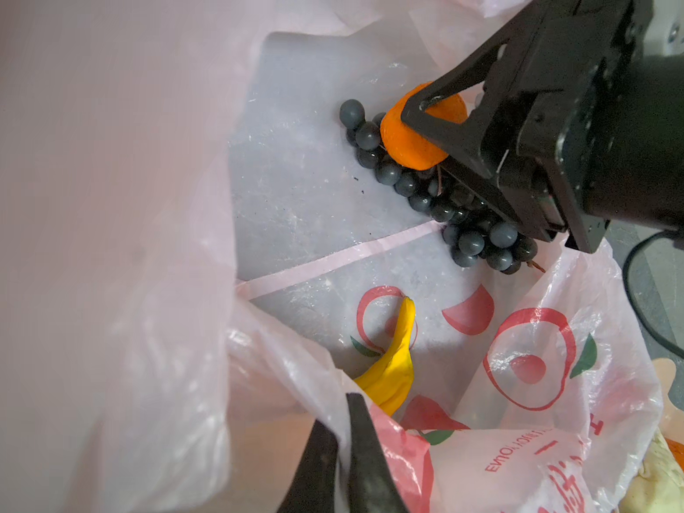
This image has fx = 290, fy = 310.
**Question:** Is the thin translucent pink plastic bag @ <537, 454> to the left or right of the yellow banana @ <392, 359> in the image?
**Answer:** Right.

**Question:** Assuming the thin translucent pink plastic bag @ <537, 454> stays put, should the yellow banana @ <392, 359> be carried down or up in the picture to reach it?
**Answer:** Down.

